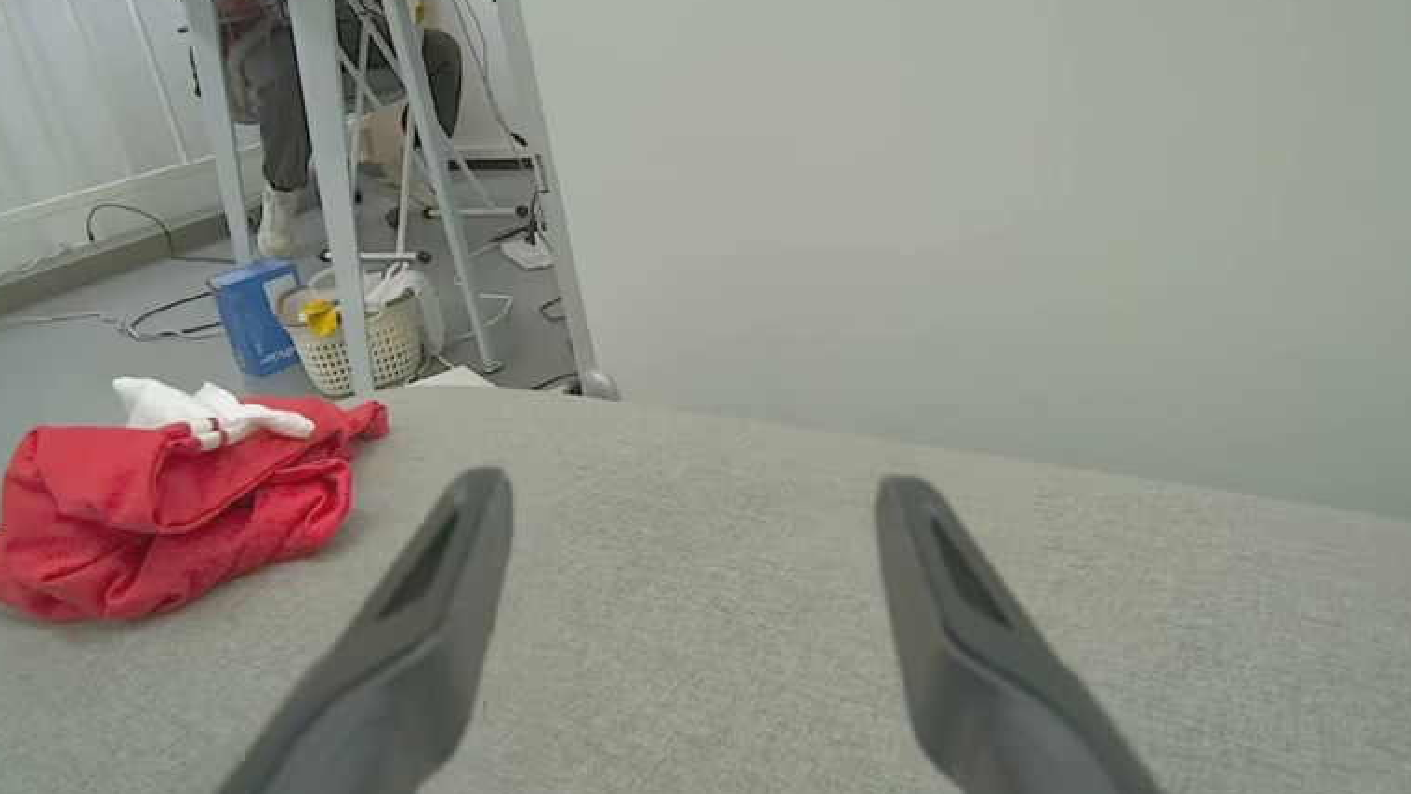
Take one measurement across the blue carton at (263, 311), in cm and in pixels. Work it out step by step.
True size ≈ 19.2 cm
Endpoints: (248, 266), (282, 368)
Apparent size = √((282 - 248)² + (368 - 266)²) = 108 px
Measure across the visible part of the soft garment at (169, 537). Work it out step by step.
True size ≈ 7.6 cm
Endpoints: (156, 428), (178, 605)
Apparent size = √((178 - 156)² + (605 - 428)²) = 178 px
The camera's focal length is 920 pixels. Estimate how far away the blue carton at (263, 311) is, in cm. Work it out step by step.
Depth = focal length × true size / apparent size = 920 × 19.2 / 108 = 163.6 cm
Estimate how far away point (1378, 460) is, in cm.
48.3
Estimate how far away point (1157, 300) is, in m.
0.523
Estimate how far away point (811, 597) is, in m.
0.324
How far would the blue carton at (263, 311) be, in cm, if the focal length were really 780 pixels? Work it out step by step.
Depth = focal length × true size / apparent size = 780 × 19.2 / 108 = 138.7 cm
